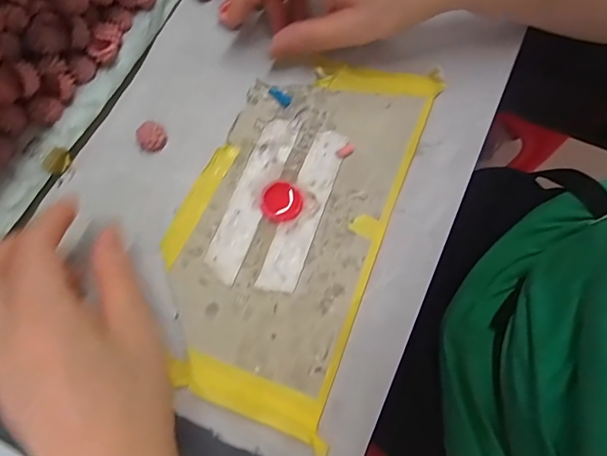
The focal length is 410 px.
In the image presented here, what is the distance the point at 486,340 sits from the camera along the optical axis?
37.4cm

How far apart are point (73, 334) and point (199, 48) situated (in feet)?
0.727

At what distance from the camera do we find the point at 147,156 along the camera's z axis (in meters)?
0.271

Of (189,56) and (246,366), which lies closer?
(246,366)

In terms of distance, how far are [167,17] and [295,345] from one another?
10.11 inches

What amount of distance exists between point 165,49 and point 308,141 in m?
0.133

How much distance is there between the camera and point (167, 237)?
261 millimetres

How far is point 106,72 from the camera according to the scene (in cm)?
27.0

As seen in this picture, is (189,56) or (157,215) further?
(189,56)

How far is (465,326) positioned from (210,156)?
27.8 centimetres

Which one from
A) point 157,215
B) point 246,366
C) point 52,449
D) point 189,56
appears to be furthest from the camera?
point 189,56

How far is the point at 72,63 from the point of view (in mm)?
257

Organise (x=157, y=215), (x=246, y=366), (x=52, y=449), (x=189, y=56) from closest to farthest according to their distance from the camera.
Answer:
(x=52, y=449) → (x=246, y=366) → (x=157, y=215) → (x=189, y=56)

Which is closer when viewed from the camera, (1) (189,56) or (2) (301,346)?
(2) (301,346)

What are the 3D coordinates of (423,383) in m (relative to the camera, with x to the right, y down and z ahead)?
(0.117, 0.151, 0.421)

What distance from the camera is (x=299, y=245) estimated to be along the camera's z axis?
262 mm

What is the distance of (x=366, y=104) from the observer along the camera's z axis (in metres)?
0.295

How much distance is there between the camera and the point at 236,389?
23.7 cm

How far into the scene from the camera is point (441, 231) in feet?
0.899

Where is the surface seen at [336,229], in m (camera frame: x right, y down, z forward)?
(0.021, 0.001, 0.270)

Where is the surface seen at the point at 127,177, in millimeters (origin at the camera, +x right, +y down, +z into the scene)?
(-118, -33, 266)

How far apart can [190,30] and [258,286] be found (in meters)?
0.202

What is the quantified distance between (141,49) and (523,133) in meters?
0.706
